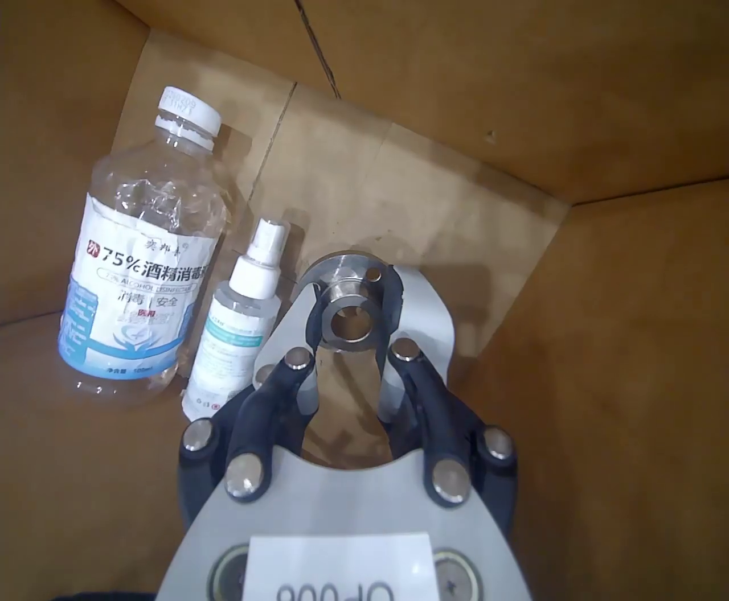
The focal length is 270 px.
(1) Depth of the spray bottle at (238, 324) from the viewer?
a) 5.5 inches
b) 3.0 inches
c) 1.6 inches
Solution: a)
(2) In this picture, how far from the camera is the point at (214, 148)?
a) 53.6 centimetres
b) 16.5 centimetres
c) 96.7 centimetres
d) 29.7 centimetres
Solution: b)
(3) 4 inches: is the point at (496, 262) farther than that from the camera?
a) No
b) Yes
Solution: b)
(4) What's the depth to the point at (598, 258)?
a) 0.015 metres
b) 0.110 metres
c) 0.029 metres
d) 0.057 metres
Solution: b)
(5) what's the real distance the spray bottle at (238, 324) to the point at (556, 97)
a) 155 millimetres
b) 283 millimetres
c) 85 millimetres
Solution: a)
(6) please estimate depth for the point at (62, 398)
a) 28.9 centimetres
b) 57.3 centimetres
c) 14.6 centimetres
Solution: c)
